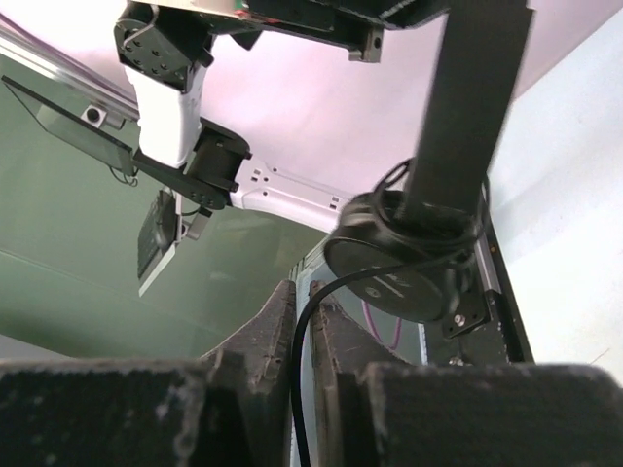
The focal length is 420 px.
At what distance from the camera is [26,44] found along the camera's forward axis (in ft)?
2.34

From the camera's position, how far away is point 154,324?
5.810 feet

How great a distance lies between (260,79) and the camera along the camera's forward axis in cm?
74.1

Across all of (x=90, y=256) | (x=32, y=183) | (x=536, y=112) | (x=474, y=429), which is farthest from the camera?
(x=90, y=256)

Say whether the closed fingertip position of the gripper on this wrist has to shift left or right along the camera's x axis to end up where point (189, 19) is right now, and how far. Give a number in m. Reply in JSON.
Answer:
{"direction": "left", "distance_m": 0.081}

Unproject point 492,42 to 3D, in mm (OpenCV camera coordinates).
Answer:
(51, -54, 118)

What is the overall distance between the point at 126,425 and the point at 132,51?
1.093ft

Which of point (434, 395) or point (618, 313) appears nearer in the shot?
point (434, 395)

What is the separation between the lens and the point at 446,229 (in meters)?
0.16

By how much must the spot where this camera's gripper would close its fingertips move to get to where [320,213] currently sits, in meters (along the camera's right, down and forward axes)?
(0.015, -0.043, 0.373)

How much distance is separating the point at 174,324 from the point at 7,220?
73.3 centimetres

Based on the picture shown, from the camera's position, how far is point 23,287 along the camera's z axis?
160.1 centimetres

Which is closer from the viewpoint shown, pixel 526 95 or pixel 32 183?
pixel 526 95

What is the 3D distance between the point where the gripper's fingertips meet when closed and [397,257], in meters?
0.04

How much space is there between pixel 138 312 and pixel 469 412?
1.86 m

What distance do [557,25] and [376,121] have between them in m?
0.31

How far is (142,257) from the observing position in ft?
3.18

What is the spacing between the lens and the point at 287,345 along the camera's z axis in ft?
0.28

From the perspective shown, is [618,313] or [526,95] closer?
[618,313]

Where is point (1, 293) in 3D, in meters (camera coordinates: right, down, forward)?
(-1.231, 0.237, 1.623)

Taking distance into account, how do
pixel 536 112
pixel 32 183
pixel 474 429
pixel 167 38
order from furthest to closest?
pixel 32 183 → pixel 536 112 → pixel 167 38 → pixel 474 429

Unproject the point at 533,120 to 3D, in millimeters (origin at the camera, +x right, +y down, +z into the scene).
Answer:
(316, -161, 597)

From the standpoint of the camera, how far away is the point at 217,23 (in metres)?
0.28

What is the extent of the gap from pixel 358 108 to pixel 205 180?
14.70 inches

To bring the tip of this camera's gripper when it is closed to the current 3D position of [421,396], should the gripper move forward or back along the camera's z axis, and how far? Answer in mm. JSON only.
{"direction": "back", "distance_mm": 117}

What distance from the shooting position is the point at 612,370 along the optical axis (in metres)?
0.38

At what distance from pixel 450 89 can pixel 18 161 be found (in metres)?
1.42
